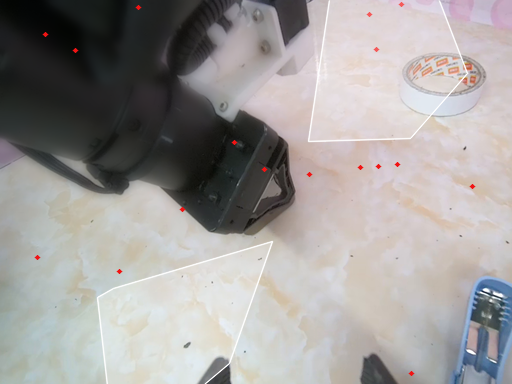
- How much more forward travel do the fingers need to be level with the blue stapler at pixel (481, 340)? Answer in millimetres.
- 62mm
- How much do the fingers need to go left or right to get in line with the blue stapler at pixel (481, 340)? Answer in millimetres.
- right 118mm
